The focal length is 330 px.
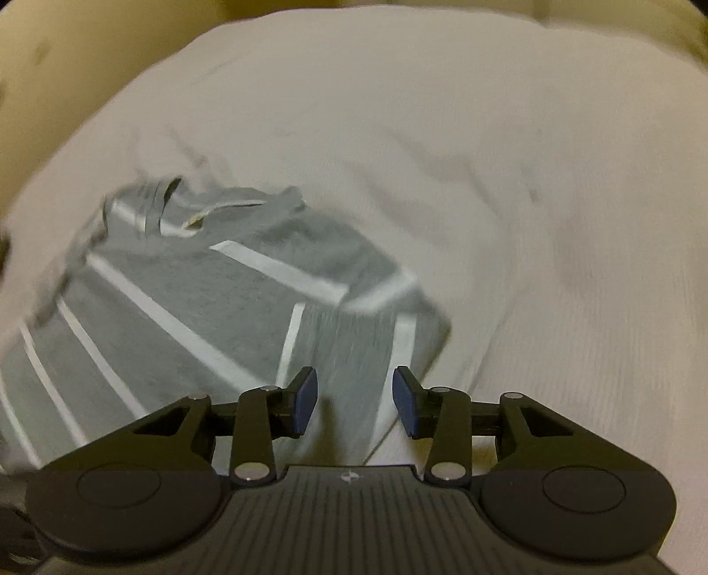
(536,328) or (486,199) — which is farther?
(486,199)

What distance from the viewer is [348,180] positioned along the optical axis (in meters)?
0.23

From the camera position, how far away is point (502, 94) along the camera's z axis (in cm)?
24.8

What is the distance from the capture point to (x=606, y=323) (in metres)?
0.13

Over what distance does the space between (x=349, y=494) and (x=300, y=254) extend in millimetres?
174

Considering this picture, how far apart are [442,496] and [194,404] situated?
70 mm

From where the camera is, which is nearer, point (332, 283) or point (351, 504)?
point (351, 504)

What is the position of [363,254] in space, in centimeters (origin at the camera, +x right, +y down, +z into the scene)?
(0.7, -2.7, 19.9)

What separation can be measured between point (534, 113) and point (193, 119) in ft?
1.35

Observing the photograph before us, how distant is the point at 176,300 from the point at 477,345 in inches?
8.09

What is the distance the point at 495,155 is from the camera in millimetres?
209

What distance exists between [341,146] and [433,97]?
107 millimetres

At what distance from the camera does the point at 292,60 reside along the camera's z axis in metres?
0.40

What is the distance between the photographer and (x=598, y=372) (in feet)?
0.40

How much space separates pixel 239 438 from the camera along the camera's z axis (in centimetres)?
7.0

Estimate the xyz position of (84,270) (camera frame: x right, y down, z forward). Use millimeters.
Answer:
(-299, -34, 283)

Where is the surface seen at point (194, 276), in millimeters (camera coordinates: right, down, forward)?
(-118, -18, 230)

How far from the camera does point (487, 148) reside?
21.4 centimetres

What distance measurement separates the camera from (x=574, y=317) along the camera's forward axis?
13.9cm

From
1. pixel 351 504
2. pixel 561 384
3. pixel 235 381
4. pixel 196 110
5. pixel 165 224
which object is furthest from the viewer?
pixel 196 110

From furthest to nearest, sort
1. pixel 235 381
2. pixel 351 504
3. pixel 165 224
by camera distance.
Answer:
pixel 165 224 > pixel 235 381 > pixel 351 504

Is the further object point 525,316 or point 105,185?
point 105,185

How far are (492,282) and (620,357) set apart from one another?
0.08 m
